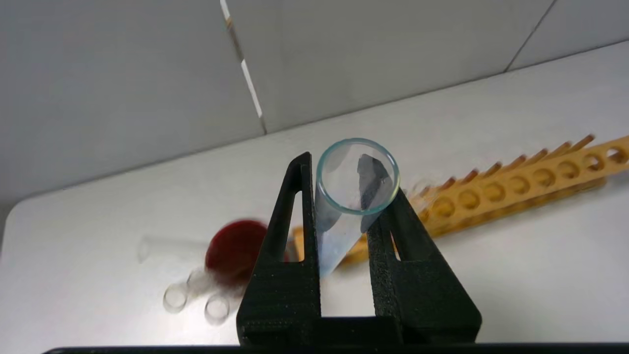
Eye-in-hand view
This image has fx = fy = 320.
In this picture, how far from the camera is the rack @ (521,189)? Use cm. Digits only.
34.8
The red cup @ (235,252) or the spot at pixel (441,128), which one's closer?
red cup @ (235,252)
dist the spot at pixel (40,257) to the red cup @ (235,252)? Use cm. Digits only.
30.9
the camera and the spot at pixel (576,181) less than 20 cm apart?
no
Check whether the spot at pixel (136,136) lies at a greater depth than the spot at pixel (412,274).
yes
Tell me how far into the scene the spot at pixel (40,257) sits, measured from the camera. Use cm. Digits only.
43.3
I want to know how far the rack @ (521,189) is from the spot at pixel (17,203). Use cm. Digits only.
68.9
